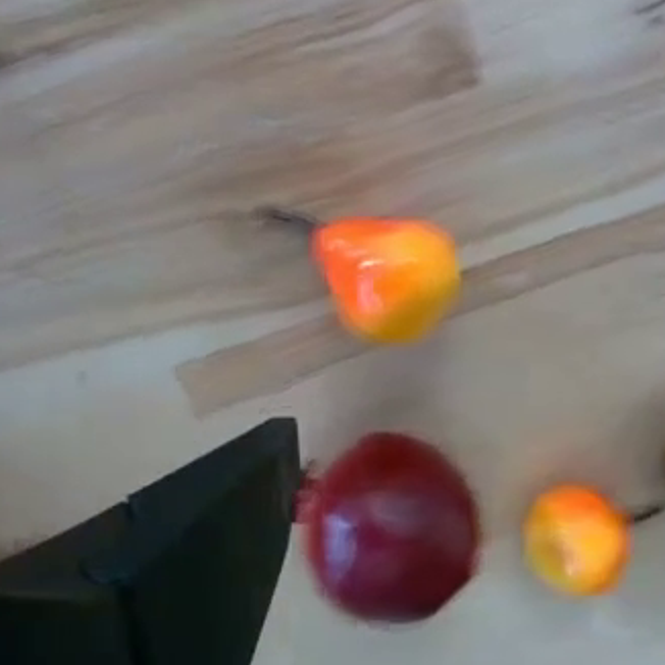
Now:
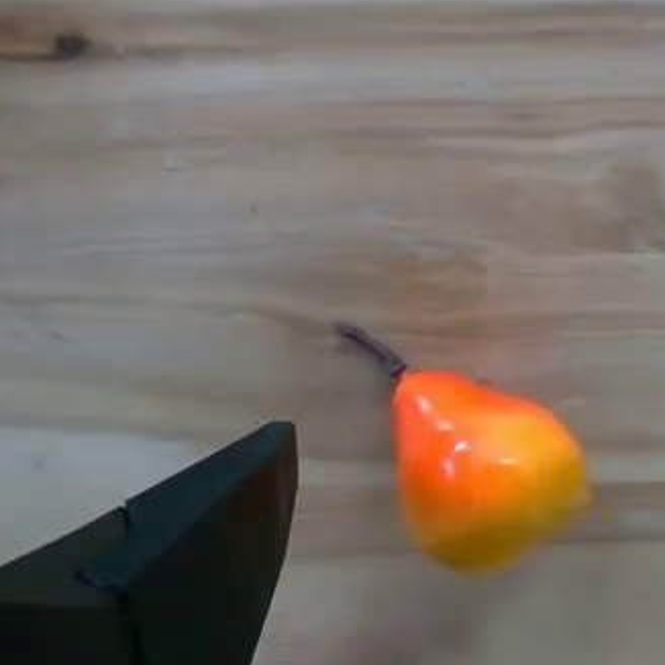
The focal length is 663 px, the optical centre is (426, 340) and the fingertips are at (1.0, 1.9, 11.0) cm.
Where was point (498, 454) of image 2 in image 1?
[397, 259]
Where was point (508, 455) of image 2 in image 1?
[404, 258]
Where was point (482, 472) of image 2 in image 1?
[389, 279]
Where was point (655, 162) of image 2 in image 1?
[446, 21]
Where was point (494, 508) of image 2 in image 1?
[405, 294]
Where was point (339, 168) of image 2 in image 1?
[223, 95]
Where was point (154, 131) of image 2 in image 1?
[73, 108]
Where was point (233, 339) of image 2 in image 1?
[192, 243]
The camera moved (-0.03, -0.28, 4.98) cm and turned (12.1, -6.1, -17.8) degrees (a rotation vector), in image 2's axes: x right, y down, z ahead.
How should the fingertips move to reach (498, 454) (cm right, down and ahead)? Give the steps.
Match in image 1: (397, 259)
Lens distortion: small
Corrected for the turn = (397, 259) rotated by (-12.1, 6.1, 17.8) degrees = (471, 403)
Disparity in y = 403 − 454 = -51 px
Pixels from centre = 403 − 340 = 63 px
Depth = (focal length × move down − pixels from centre × move ahead) / disparity = (663 × (-0.28) − 63 × 4.98) / (-51) = (-185.64 − 313.74) / (-51) = -499.38 / (-51) = 9.8 cm
Right of the camera = (x − centre x) × depth / focal length = (498 − 426) × 9.8 / 663 = 1.1 cm
Down from the camera = (y − centre y) × depth / focal length = (454 − 340) × 9.8 / 663 = 1.7 cm
From the fingertips = (right, down, depth) − fingertips = (1.1, 1.7, 9.8) − (1.0, 1.9, 11.0) = (0.1, -0.2, -1.2) cm
Between the fingers? yes
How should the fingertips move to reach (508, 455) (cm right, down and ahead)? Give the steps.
Match in image 1: (404, 258)
Lens distortion: small
Corrected for the turn = (404, 258) rotated by (-12.1, 6.1, 17.8) degrees = (478, 405)
Disparity in y = 405 − 455 = -50 px
Pixels from centre = 405 − 340 = 65 px
Depth = (focal length × move down − pixels from centre × move ahead) / disparity = (663 × (-0.28) − 65 × 4.98) / (-50) = (-185.64 − 323.7) / (-50) = -509.34 / (-50) = 10.2 cm
Right of the camera = (x − centre x) × depth / focal length = (508 − 426) × 10.2 / 663 = 1.3 cm
Down from the camera = (y − centre y) × depth / focal length = (455 − 340) × 10.2 / 663 = 1.8 cm
From the fingertips = (right, down, depth) − fingertips = (1.3, 1.8, 10.2) − (1.0, 1.9, 11.0) = (0.3, -0.1, -0.8) cm
Between the fingers? yes
